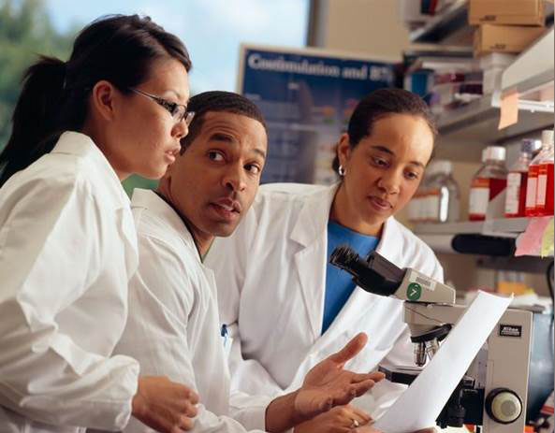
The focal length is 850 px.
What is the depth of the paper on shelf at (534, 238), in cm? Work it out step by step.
Endpoints: (534, 216), (534, 256)
Actual span ~ 9.5 cm
Span in pixels = 256 - 216 = 40 px
Depth = focal length * actual span / span in pixels = 850 * 9.5 / 40 = 201.9 cm
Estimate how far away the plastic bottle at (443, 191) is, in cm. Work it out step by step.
Endpoints: (443, 160), (443, 222)
Actual span ~ 23.2 cm
Span in pixels = 222 - 160 = 62 px
Depth = focal length * actual span / span in pixels = 850 * 23.2 / 62 = 318.1 cm
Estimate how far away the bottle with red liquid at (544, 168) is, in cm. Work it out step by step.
Endpoints: (545, 130), (544, 215)
Actual span ~ 20.6 cm
Span in pixels = sqrt((545 - 544)**2 + (215 - 130)**2) = 85 px
Depth = focal length * actual span / span in pixels = 850 * 20.6 / 85 = 206.0 cm
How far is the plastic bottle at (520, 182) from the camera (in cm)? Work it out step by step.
Endpoints: (528, 138), (511, 217)
Actual span ~ 21.4 cm
Span in pixels = sqrt((528 - 511)**2 + (217 - 138)**2) = 81 px
Depth = focal length * actual span / span in pixels = 850 * 21.4 / 81 = 224.6 cm
